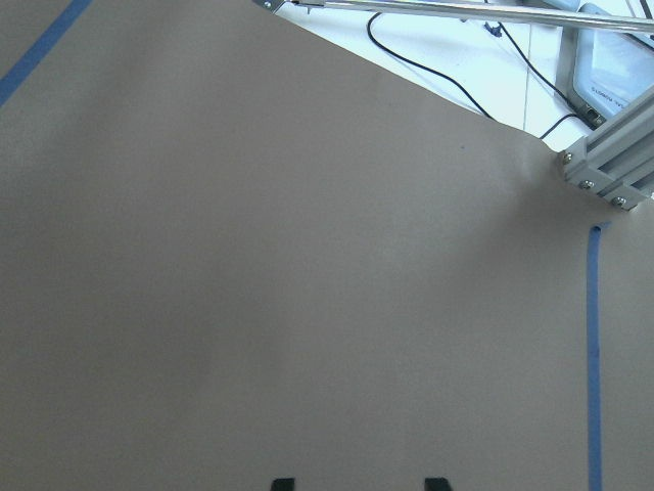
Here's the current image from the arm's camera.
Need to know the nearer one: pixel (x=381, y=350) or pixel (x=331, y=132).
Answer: pixel (x=381, y=350)
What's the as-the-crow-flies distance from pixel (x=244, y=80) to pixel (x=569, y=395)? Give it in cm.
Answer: 29.8 centimetres
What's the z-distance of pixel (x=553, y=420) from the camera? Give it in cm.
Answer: 29.3 centimetres
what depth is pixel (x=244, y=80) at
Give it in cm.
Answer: 32.3 centimetres
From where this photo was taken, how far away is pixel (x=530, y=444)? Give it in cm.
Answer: 28.1 centimetres
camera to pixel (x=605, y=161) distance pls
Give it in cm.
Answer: 35.6 centimetres
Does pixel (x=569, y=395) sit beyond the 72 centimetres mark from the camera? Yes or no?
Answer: no
